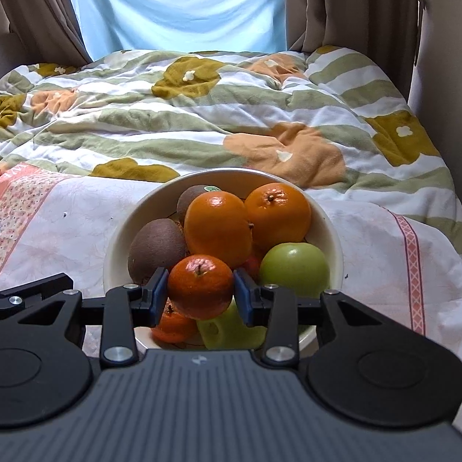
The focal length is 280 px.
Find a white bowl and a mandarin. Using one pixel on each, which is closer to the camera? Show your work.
White bowl: at (158, 204), depth: about 26.8 cm
Mandarin: at (217, 231), depth: about 17.9 cm
Compare the depths: 17.9 < 26.8
Closer: mandarin
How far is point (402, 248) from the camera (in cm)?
21.3
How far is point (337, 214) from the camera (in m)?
0.261
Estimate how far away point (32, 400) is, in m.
0.036
